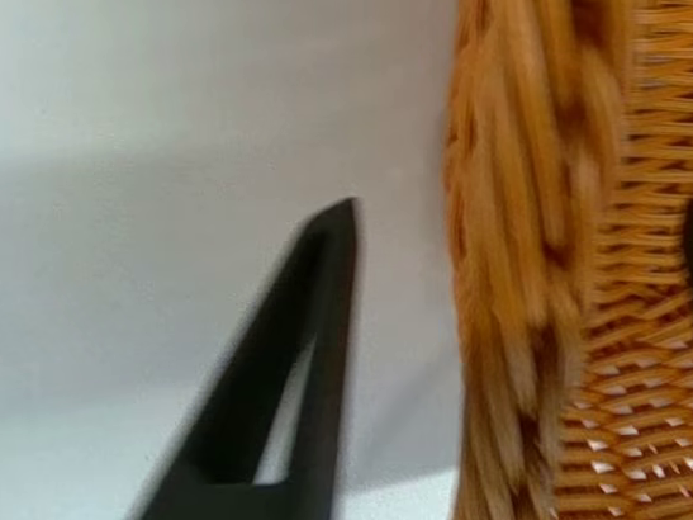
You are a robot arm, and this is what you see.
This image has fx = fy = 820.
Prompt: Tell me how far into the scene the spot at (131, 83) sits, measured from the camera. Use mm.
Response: 161

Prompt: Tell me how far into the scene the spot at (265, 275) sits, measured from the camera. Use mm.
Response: 190

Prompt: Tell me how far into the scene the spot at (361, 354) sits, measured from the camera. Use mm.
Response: 208

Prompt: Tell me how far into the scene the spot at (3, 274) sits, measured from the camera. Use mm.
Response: 173

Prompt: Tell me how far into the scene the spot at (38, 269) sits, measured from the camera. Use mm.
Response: 175

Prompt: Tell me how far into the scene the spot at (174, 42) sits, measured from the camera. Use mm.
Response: 159

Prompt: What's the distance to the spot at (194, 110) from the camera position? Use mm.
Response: 166

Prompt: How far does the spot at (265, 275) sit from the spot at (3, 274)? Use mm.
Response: 52

